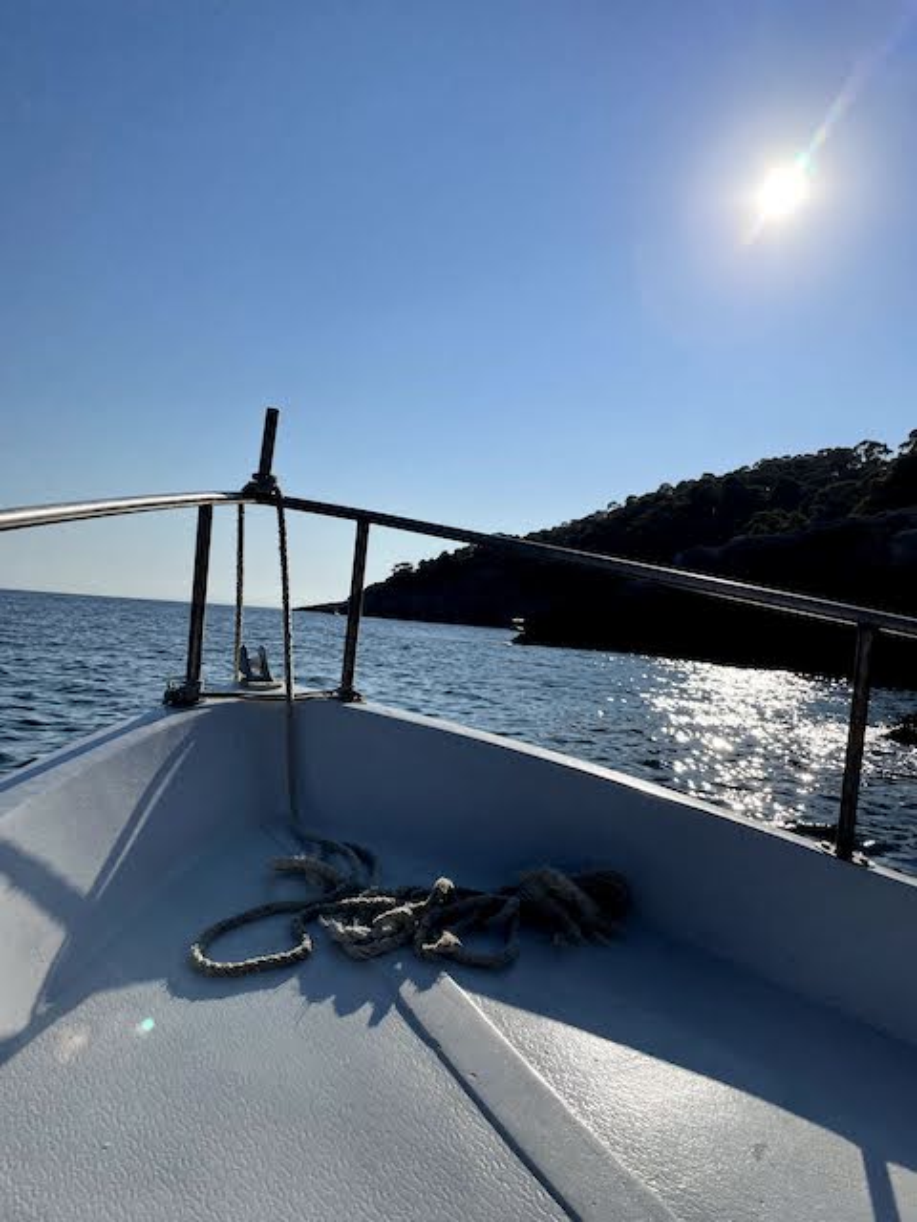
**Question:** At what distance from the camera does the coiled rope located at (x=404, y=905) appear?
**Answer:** approximately 1.46 meters

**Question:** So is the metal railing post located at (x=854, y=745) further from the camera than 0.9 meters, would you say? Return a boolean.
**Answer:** true

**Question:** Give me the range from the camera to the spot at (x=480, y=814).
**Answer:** approximately 1.73 meters

